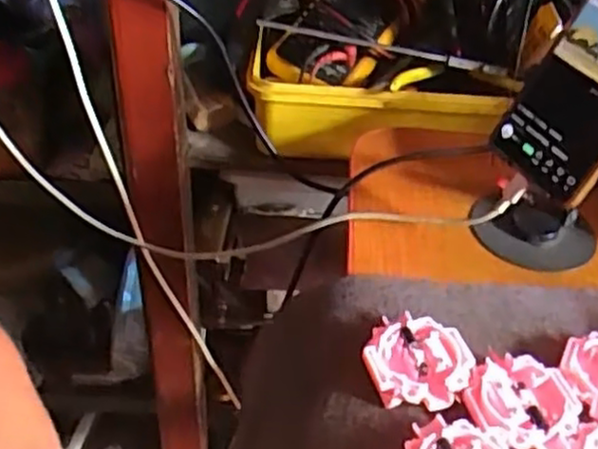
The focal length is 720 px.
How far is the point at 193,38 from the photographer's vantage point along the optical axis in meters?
0.663

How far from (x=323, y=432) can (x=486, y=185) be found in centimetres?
23.1

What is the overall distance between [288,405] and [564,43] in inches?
10.48

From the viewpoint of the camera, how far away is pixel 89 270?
100.2 cm

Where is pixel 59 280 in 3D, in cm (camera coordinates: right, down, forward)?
(-32.2, 7.1, 100.4)

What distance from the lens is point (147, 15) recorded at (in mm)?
520

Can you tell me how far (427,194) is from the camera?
0.508 metres

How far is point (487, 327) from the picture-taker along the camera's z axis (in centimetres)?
40.2

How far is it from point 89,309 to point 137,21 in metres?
0.585

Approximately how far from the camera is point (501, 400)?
1.154ft

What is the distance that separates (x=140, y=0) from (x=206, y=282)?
1.295 feet

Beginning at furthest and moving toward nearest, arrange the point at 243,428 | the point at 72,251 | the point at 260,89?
the point at 72,251 → the point at 260,89 → the point at 243,428

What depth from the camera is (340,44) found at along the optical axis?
23.92 inches

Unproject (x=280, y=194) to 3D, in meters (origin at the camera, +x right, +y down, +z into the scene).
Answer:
(-0.021, -0.039, 0.863)

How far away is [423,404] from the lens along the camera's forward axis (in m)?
0.355

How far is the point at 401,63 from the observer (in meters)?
0.650

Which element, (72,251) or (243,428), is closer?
(243,428)

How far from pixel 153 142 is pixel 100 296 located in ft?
1.535

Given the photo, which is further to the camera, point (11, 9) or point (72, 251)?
point (72, 251)

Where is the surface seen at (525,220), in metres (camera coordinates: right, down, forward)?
(0.152, -0.003, 0.475)

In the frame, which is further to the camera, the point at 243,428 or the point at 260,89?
the point at 260,89

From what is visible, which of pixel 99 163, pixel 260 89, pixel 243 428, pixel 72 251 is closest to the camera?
pixel 243 428

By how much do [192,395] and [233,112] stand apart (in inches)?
13.10
